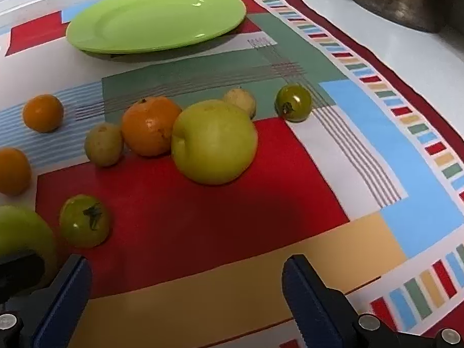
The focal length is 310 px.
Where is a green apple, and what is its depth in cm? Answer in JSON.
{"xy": [214, 140], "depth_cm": 16.3}
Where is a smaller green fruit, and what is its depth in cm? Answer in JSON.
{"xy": [85, 220], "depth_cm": 15.7}
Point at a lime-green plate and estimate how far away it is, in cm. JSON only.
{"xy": [167, 16], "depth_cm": 37.1}
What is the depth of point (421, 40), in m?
0.338
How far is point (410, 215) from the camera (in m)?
0.165
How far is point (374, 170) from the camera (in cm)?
19.1
